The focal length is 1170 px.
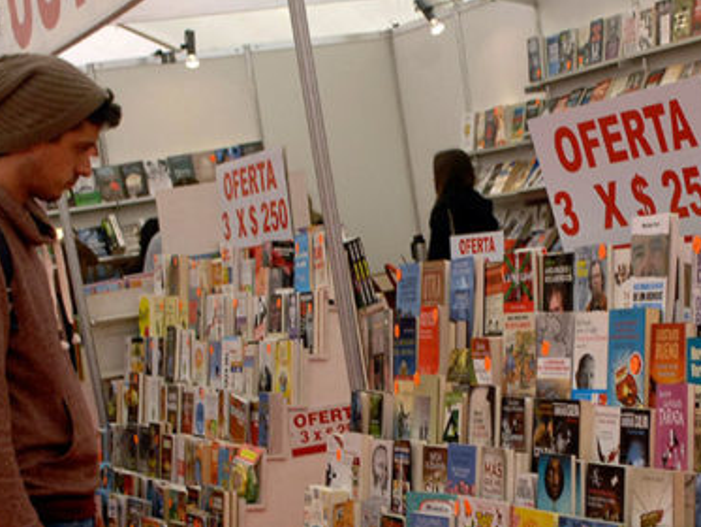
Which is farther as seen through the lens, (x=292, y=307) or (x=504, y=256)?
(x=292, y=307)

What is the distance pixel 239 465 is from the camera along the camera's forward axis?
3.96m

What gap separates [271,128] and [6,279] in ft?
24.8

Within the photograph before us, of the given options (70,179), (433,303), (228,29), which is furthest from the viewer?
(228,29)

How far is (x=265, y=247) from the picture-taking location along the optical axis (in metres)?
4.09

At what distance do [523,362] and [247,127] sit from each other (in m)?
6.80

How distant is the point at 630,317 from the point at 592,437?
26 centimetres

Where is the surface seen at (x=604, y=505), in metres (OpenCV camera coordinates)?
(0.49, 0.47, 2.24)

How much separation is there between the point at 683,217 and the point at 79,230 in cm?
642

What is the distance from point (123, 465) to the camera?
15.8ft

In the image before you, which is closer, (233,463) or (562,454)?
(562,454)

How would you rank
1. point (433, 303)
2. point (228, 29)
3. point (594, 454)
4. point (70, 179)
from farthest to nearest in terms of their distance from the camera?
1. point (228, 29)
2. point (433, 303)
3. point (594, 454)
4. point (70, 179)

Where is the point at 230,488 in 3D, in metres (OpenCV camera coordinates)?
(-0.41, 0.76, 3.98)

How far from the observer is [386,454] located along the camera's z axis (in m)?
2.80

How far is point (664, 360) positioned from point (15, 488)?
4.12 ft

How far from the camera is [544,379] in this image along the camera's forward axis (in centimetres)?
253

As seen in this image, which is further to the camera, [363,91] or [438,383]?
[363,91]

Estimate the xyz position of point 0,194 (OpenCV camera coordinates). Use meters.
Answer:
(-0.53, -0.10, 1.82)

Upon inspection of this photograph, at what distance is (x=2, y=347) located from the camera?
1.71 meters

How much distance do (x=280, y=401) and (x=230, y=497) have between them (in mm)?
355

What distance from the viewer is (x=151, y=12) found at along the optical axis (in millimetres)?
6774

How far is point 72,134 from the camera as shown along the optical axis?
1.86m

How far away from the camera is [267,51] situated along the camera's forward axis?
9.22 m
